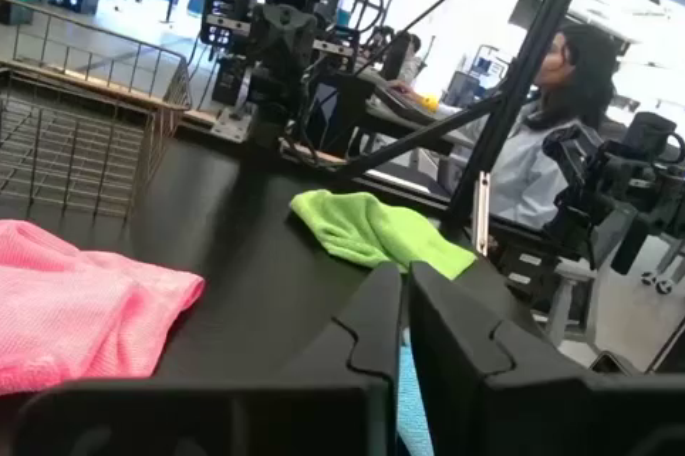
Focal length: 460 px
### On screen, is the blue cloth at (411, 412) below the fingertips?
Yes.

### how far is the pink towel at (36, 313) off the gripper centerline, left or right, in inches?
Roughly 8.5 inches to the left.

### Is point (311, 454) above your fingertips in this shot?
No.

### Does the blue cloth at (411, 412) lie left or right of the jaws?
I'm going with right.

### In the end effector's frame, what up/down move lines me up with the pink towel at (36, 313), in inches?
Go 4.1 inches down.

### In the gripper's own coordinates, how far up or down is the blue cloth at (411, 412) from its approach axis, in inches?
Go 6.4 inches down.

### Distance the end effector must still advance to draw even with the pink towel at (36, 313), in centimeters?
Around 14.7 centimeters to go.

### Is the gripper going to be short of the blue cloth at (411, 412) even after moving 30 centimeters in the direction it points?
No.

